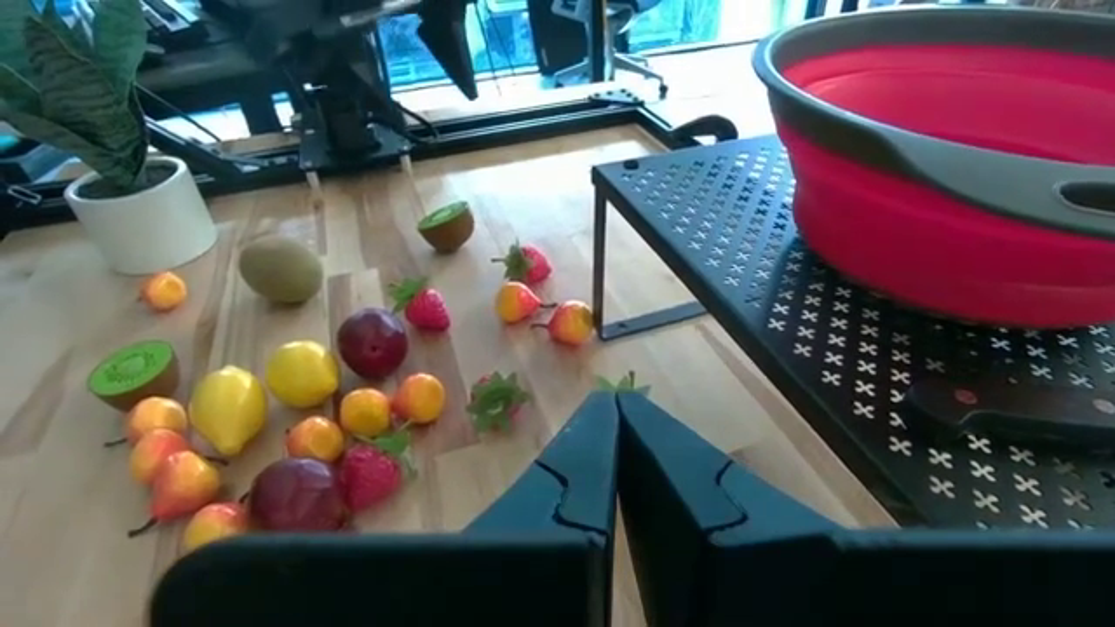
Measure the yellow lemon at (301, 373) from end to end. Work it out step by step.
Real size ≈ 4.6 cm
Edges: (277, 349), (327, 398)
Apparent size = sqrt((327 - 277)^2 + (398 - 349)^2) = 70 px
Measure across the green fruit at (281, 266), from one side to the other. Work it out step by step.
Real size ≈ 5.1 cm
Edges: (267, 296), (295, 240)
Apparent size = sqrt((295 - 267)^2 + (296 - 240)^2) = 63 px
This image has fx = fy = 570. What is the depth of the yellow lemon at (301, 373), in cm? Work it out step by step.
Depth = focal length * real size / apparent size = 570 * 4.6 / 70 = 37.5 cm
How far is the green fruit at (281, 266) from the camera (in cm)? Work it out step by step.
Depth = focal length * real size / apparent size = 570 * 5.1 / 63 = 46.1 cm
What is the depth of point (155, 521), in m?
0.32
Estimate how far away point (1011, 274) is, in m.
0.18
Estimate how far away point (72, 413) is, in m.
0.39
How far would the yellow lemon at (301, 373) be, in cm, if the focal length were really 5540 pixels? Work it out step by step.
Depth = focal length * real size / apparent size = 5540 * 4.6 / 70 = 364.1 cm
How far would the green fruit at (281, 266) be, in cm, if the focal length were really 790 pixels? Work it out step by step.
Depth = focal length * real size / apparent size = 790 * 5.1 / 63 = 64.0 cm
